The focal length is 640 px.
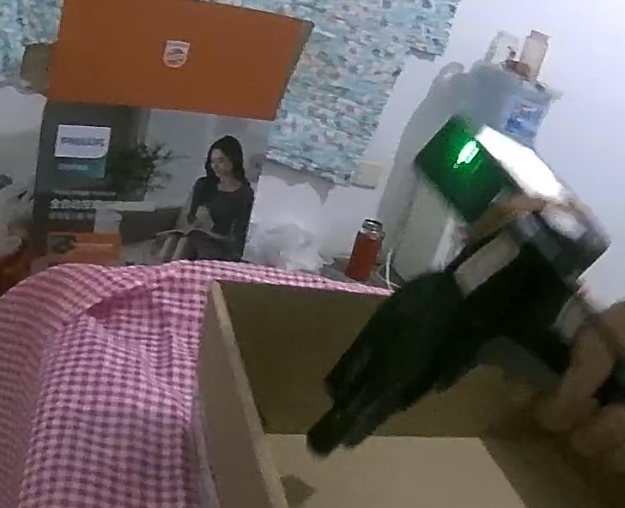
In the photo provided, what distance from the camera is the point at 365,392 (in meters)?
0.272

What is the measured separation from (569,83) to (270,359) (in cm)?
192.5

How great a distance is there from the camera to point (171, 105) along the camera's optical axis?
1163 mm

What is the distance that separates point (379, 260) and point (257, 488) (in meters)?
1.781

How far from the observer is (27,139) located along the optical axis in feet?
5.573

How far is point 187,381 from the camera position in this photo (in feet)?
1.518

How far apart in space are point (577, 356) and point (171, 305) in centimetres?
37.6

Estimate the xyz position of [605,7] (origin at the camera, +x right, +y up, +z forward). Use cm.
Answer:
(95.6, 88.7, 190.7)

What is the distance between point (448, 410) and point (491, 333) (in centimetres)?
23.2

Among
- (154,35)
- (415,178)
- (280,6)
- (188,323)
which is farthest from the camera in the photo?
(415,178)

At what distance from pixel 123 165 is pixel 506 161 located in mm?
1036

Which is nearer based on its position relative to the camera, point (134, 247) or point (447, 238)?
point (134, 247)

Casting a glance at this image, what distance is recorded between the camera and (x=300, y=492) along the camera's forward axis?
0.385 m

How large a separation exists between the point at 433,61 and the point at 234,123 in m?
0.927

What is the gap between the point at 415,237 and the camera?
6.596ft

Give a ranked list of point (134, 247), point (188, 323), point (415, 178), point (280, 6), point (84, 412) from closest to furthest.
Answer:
point (84, 412)
point (188, 323)
point (134, 247)
point (280, 6)
point (415, 178)

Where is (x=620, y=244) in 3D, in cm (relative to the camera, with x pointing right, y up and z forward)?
(117.4, 7.9, 227.3)

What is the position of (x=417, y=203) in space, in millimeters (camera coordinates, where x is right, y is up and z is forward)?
(329, 164, 2016)

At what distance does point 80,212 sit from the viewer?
3.902ft

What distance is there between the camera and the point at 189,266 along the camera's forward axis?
571 millimetres

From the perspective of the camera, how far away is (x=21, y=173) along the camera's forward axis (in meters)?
1.718

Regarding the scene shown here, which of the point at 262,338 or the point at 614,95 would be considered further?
the point at 614,95

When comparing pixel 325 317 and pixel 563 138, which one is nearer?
pixel 325 317
